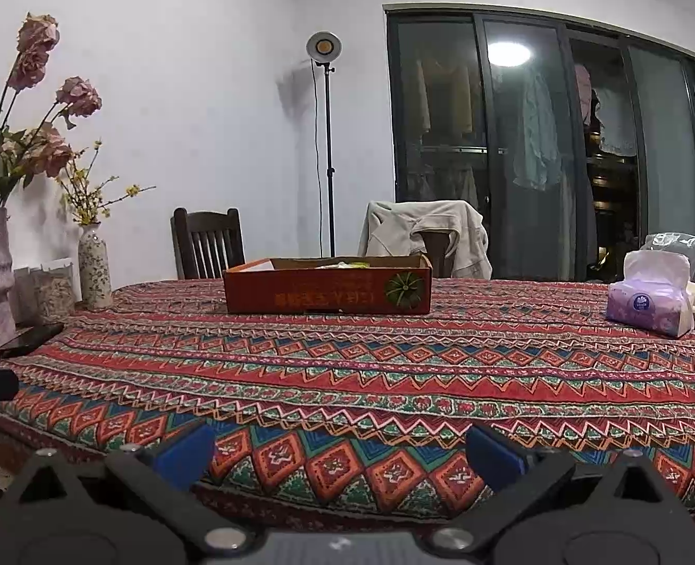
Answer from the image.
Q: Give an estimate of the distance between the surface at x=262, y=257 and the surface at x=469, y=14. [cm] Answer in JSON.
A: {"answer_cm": 202.0}
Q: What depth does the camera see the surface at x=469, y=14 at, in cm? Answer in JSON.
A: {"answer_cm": 197.1}
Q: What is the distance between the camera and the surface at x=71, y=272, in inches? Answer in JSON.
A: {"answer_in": 26.0}
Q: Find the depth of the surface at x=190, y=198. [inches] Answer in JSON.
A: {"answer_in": 50.1}
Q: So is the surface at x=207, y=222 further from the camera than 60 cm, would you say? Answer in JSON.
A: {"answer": true}
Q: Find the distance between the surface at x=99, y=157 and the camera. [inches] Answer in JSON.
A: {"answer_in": 33.1}
